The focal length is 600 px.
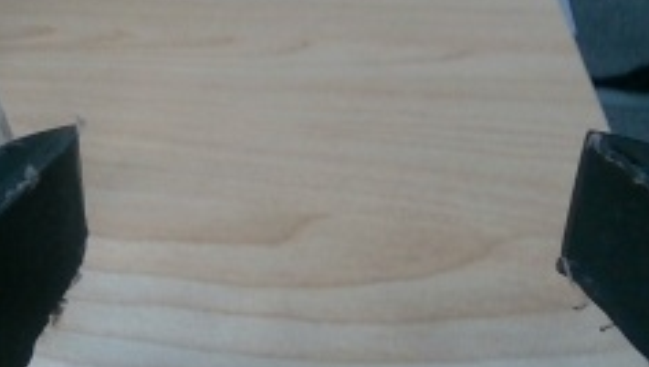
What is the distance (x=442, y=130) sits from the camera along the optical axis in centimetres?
20.7

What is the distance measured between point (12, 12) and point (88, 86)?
3.36 inches

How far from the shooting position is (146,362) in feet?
0.463

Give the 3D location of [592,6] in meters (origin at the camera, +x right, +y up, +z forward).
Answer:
(0.661, 0.441, 1.511)

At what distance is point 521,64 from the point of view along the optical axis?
238 millimetres

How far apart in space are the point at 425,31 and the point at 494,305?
13.7 cm

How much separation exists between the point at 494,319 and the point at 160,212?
0.096m

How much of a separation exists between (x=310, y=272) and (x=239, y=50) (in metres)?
0.117

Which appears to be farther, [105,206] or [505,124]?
[505,124]

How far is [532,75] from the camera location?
0.233 metres

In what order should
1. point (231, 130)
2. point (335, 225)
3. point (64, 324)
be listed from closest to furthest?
point (64, 324) → point (335, 225) → point (231, 130)

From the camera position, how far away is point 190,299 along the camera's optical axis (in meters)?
0.154

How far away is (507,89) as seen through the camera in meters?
0.226

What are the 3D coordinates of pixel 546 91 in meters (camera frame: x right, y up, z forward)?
(0.081, 0.034, 0.225)

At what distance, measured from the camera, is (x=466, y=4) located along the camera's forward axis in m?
0.275

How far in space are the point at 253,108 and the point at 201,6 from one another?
8.5 cm

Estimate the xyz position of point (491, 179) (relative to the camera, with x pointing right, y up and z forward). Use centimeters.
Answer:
(5.1, 0.2, 19.0)

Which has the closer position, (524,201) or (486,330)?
(486,330)

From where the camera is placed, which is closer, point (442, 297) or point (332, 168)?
point (442, 297)

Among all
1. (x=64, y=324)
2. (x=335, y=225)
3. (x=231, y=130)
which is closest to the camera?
(x=64, y=324)

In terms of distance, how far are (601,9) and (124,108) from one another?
1537 millimetres

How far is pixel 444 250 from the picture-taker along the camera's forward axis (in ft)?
0.554

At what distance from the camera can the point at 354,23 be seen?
0.852 feet
